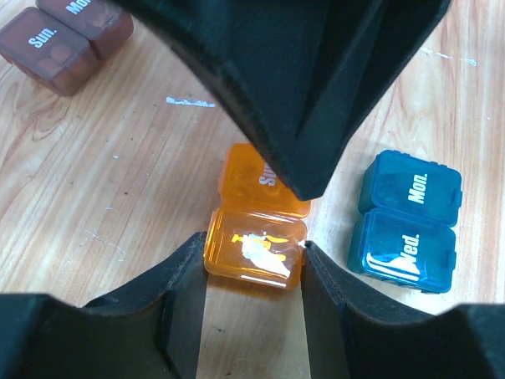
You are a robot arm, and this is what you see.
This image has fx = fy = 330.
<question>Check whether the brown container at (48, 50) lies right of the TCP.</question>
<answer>No</answer>
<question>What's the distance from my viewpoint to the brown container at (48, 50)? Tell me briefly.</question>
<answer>15.2 cm from the camera.</answer>
